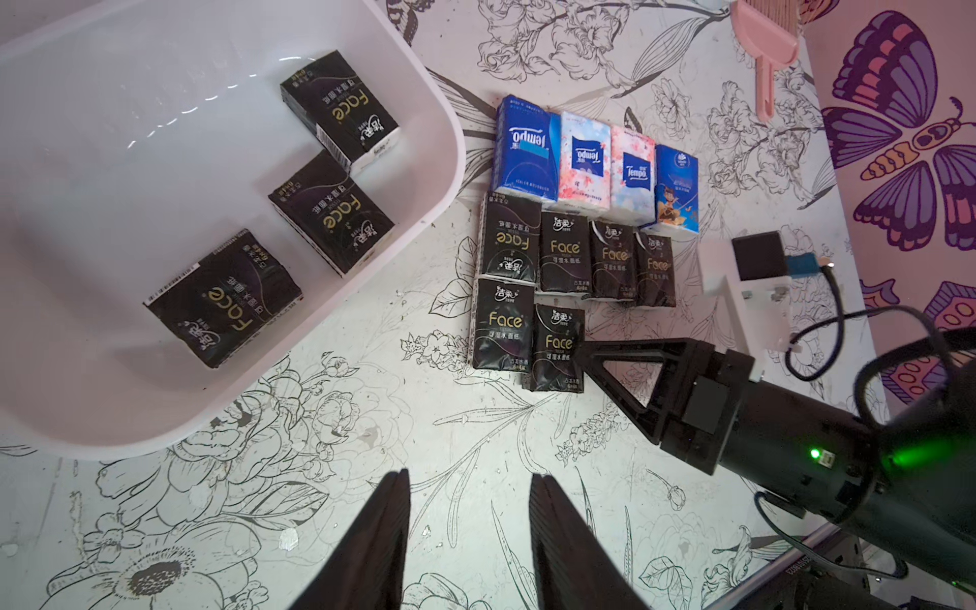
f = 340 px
The estimated width of the box located at column 337, row 107 is 2 in.
